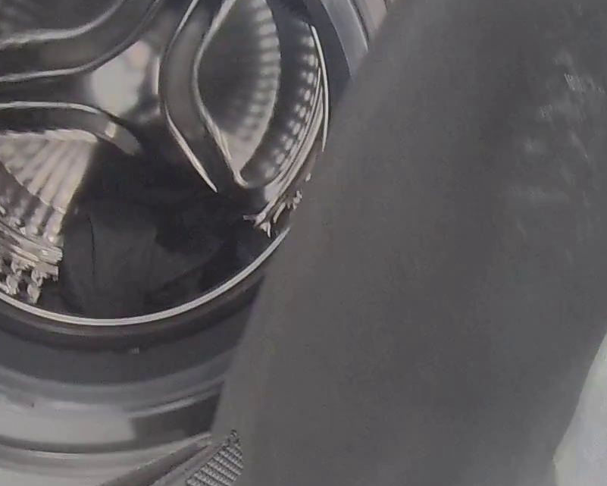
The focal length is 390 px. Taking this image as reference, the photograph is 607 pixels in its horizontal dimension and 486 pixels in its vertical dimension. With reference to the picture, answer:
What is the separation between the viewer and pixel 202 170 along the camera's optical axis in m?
0.498

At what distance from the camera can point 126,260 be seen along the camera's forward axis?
34.1cm

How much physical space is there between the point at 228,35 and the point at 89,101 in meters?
0.172

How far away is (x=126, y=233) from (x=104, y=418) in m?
0.154

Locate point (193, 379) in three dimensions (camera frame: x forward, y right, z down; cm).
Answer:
(28.3, -8.2, 9.7)

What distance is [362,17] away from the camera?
19.3 cm

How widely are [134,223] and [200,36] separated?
221 millimetres

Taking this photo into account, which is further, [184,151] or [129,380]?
[184,151]

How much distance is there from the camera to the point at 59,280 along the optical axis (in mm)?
311

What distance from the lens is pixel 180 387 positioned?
11.06 inches

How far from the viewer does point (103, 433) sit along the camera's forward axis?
27.4 centimetres

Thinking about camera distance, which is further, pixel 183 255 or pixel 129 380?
pixel 183 255

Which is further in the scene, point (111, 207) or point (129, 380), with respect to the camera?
point (111, 207)

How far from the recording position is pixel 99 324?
1.008ft

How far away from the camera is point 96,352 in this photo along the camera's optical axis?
28.7 centimetres

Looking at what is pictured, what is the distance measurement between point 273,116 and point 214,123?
0.085 m

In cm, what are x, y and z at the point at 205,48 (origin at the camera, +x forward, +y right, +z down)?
(43.4, -12.0, -21.9)

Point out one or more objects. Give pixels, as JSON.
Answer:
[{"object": "garment", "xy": [479, 232]}]
